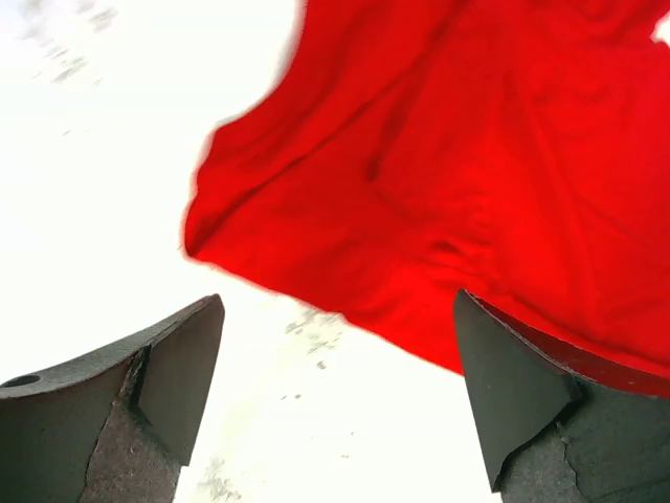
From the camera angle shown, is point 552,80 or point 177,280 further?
point 552,80

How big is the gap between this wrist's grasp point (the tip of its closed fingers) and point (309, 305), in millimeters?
169

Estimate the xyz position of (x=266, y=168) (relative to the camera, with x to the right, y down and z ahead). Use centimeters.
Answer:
(-4.9, -5.6, 26.9)

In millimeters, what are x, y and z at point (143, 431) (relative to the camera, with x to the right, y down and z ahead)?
(-43, 39, 89)

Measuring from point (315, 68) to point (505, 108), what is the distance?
14.7cm

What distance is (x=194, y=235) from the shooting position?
276 millimetres

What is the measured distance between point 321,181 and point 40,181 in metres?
0.172

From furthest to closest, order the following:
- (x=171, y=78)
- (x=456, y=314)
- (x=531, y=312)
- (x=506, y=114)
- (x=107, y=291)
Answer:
(x=531, y=312) → (x=506, y=114) → (x=107, y=291) → (x=171, y=78) → (x=456, y=314)

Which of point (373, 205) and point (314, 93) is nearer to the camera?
point (314, 93)

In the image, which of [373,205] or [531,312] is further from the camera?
[531,312]

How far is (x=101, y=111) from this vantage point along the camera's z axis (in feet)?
0.787

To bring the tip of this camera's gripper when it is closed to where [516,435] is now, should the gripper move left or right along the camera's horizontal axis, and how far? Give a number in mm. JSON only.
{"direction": "right", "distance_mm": 43}

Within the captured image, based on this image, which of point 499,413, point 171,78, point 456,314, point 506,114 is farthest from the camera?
point 506,114

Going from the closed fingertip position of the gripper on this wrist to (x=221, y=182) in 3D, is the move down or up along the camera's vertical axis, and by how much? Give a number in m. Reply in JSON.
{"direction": "up", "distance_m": 0.064}

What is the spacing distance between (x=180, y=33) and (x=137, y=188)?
0.097 metres

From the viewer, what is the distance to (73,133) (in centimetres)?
24.0

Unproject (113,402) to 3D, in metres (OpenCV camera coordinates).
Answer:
(-0.043, 0.029, 0.077)

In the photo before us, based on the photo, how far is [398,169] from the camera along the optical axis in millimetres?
295

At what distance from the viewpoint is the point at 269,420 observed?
341 millimetres

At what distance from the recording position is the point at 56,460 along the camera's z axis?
2.46 inches

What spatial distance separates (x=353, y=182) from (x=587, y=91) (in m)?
0.208

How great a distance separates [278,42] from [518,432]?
0.817ft

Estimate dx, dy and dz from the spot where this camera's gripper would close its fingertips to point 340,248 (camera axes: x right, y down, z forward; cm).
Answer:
(0.2, -2.2, 15.3)

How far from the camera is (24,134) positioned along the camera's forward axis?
233 millimetres

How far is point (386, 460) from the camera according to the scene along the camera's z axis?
0.393m

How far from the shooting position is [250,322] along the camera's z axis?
309 mm

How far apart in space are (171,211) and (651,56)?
1.289 ft
